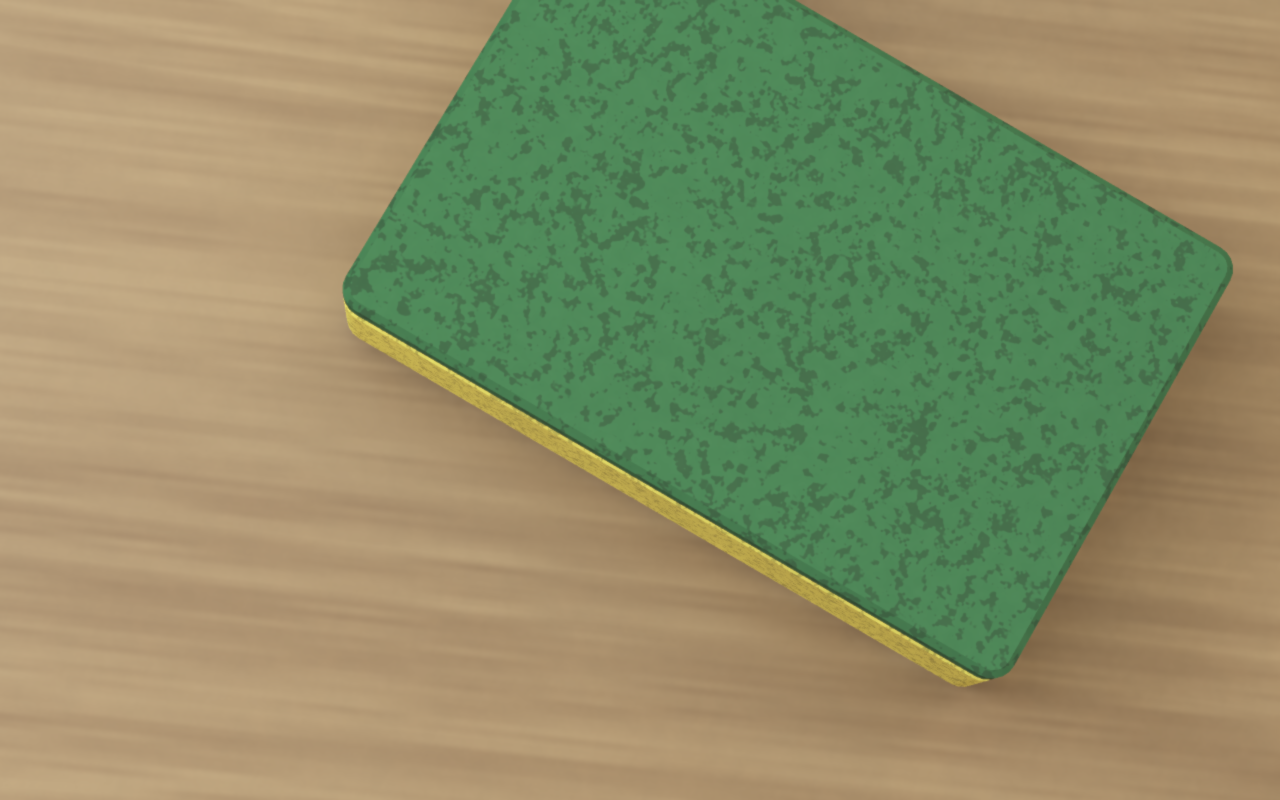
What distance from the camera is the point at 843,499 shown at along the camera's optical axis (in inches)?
17.61

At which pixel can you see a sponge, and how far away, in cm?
[792, 305], 45.0 cm

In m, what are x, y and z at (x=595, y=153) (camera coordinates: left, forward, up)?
(0.006, 0.451, 0.032)

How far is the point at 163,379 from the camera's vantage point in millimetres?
472

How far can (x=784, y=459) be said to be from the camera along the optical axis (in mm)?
447

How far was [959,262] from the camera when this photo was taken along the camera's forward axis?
452 millimetres

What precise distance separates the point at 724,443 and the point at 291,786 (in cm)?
7.7

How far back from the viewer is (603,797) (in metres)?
0.469

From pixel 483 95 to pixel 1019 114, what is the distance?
3.17 inches

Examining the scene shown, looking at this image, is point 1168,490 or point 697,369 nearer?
point 697,369

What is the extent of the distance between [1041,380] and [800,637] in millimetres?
51

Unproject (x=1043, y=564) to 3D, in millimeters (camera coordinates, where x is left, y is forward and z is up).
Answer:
(-52, 448, -21)

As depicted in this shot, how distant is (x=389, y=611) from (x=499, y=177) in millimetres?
63

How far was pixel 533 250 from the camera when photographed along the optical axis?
1.473 ft

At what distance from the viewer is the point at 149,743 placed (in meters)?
0.466

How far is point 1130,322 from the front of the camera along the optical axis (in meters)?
0.452

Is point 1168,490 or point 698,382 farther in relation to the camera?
point 1168,490
